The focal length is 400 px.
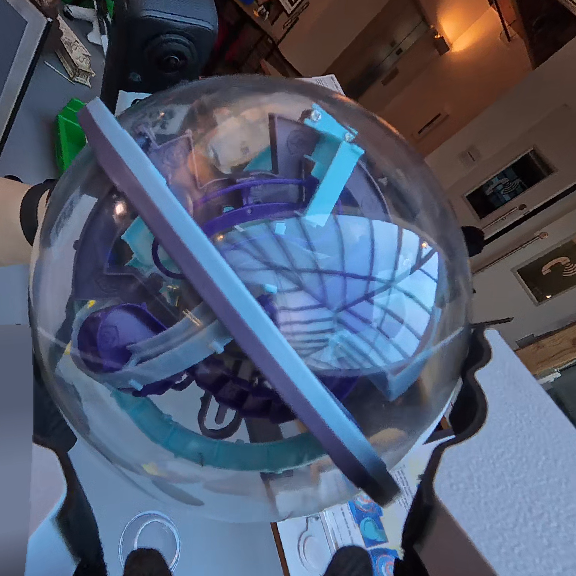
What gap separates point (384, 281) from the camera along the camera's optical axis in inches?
4.20

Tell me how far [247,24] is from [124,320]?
16.458ft

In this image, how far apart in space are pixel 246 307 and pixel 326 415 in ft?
0.095

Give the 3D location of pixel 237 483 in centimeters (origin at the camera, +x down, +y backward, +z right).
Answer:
(5.5, -10.5, -1.4)

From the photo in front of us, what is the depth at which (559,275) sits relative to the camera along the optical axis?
14.584 feet

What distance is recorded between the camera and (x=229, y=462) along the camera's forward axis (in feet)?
0.332

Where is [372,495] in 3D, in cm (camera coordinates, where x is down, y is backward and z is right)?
(5.0, -9.2, 2.0)

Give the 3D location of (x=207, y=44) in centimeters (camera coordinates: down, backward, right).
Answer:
(-11.3, -20.5, -3.9)

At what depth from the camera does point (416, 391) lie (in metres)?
0.109

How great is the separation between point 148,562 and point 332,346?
61 mm

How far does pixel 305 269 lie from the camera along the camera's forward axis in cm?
10.1

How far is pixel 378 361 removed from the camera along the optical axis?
0.103 metres

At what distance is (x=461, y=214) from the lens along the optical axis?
519.9cm

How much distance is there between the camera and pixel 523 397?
0.303ft

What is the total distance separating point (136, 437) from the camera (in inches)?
3.98
